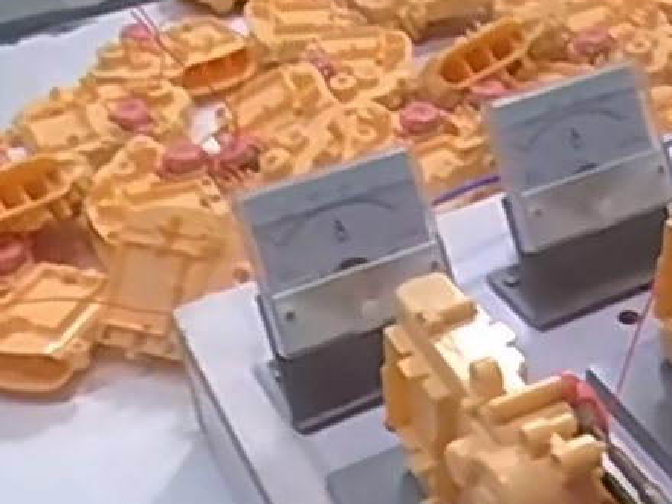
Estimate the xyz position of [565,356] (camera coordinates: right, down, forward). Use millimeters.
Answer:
(85, 39, 410)

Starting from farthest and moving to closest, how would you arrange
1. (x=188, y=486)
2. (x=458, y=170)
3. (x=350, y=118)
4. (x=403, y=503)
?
(x=350, y=118) → (x=458, y=170) → (x=188, y=486) → (x=403, y=503)

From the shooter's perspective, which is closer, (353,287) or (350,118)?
(353,287)

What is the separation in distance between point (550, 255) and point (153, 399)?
0.648 feet

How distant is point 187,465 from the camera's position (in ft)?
1.525

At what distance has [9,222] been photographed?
542mm

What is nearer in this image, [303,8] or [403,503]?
[403,503]

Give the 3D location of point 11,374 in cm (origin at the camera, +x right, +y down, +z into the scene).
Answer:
(-14.4, 5.4, 50.1)

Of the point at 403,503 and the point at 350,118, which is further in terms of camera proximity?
the point at 350,118

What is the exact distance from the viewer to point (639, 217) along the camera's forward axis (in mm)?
401

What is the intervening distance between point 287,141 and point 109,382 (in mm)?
165

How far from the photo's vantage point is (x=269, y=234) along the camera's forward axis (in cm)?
36.7

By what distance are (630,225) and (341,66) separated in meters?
0.305

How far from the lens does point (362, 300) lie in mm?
372

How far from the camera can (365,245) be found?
1.240ft

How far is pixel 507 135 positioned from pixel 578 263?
5.5cm

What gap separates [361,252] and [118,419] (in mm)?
173

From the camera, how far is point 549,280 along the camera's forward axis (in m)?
0.409

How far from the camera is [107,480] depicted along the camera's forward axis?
466 mm

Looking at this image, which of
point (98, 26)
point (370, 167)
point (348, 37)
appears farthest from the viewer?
point (98, 26)

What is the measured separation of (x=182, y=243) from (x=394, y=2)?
1.035 ft

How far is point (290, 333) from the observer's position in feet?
1.195

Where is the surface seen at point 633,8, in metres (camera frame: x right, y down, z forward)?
(0.187, -0.153, 0.694)
